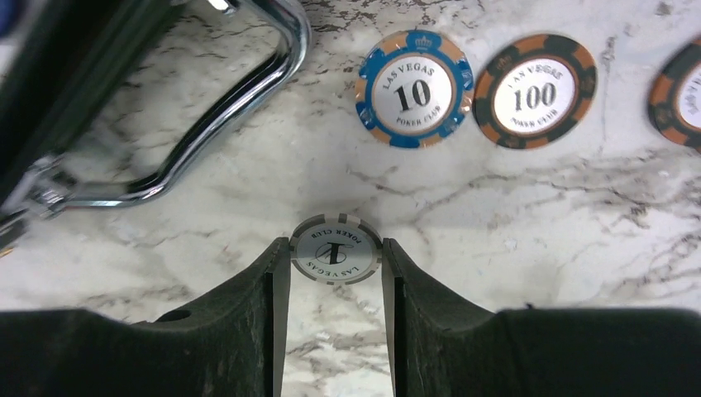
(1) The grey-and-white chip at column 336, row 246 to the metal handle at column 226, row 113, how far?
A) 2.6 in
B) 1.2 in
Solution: A
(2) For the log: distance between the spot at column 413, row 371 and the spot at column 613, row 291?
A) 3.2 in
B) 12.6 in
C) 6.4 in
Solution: C
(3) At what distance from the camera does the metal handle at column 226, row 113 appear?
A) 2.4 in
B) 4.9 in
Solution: B
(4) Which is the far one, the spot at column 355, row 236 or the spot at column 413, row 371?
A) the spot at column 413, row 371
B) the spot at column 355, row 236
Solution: B
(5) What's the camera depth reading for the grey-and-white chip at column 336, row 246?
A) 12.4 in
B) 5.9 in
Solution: B
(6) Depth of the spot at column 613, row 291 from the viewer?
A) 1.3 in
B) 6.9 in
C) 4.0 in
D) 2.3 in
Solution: B
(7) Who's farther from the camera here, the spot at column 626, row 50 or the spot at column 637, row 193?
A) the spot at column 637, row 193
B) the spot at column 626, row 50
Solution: A
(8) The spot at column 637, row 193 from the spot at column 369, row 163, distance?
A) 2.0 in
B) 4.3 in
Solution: B
